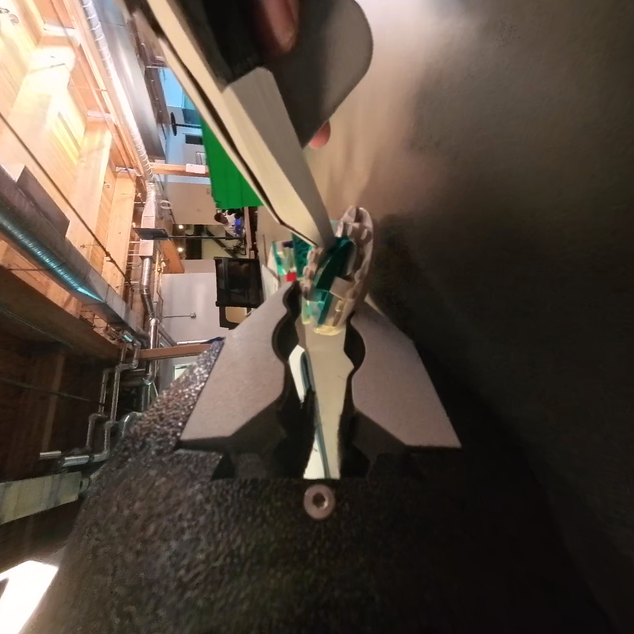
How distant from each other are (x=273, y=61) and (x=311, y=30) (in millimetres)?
17

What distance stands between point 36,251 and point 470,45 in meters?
3.75

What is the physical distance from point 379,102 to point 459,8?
47 millimetres

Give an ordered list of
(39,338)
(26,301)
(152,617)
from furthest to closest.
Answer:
(39,338), (26,301), (152,617)

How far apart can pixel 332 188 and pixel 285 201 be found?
9.7 cm

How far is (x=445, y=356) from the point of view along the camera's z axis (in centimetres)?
9.2

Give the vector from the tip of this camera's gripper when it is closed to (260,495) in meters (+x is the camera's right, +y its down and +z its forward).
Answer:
(-0.011, 0.049, -0.102)

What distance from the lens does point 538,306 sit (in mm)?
62

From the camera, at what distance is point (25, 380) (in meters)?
3.27

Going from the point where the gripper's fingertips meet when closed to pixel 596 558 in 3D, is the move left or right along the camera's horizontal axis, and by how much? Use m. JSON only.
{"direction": "right", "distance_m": 0.057}

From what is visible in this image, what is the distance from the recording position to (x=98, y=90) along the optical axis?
4465 mm

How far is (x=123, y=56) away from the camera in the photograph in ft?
14.71

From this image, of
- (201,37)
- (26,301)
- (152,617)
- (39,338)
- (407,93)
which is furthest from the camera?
(39,338)

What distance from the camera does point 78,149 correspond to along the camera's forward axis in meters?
4.48

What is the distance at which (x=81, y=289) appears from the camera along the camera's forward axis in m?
3.22

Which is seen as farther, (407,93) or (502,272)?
(407,93)

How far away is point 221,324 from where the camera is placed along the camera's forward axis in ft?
8.63

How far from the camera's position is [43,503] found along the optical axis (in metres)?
2.64

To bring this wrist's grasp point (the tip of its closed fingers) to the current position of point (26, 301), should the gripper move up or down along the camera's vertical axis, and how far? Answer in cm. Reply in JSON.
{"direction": "up", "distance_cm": 14.2}

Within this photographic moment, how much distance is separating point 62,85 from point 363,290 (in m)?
5.98

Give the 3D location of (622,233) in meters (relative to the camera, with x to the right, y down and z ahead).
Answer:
(0.055, -0.015, 0.048)

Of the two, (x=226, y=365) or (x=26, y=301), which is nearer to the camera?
(x=226, y=365)

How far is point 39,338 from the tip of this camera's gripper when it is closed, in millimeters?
4736

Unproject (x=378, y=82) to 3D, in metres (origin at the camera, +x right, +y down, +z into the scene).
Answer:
(0.028, -0.106, 0.120)

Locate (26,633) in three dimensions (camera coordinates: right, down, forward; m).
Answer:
(-0.041, 0.045, 0.038)

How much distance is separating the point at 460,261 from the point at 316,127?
6.8 centimetres

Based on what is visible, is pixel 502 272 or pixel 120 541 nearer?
pixel 120 541
